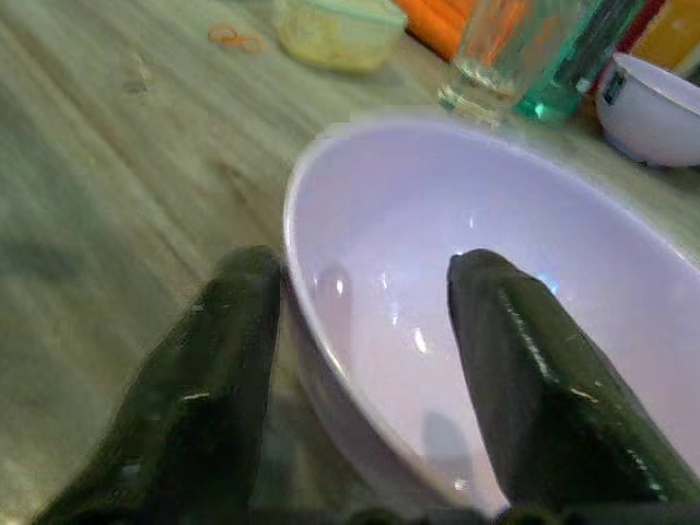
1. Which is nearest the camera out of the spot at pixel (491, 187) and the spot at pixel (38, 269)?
the spot at pixel (38, 269)
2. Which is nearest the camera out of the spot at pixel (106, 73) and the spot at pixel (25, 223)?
the spot at pixel (25, 223)
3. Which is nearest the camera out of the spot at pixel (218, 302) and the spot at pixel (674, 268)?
the spot at pixel (218, 302)
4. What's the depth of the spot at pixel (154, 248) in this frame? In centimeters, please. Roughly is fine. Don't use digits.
sixteen centimetres
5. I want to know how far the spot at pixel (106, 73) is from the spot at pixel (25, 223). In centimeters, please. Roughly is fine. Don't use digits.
twelve centimetres
